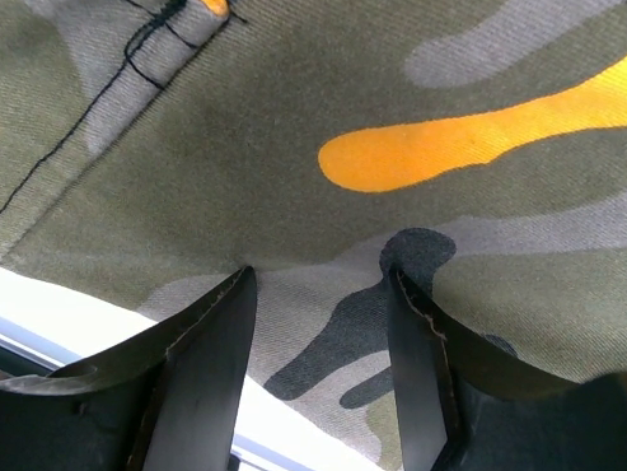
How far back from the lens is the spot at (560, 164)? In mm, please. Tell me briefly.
Roughly 94 mm from the viewpoint.
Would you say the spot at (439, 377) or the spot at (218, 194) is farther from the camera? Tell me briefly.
The spot at (218, 194) is the more distant one.
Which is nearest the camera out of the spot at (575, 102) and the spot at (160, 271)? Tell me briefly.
The nearer one is the spot at (575, 102).
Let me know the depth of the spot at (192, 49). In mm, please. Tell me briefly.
Approximately 82 mm.
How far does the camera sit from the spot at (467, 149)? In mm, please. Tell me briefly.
It's roughly 96 mm from the lens.
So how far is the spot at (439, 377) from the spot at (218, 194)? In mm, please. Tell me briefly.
~67 mm
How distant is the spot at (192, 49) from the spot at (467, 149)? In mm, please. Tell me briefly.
Roughly 54 mm.
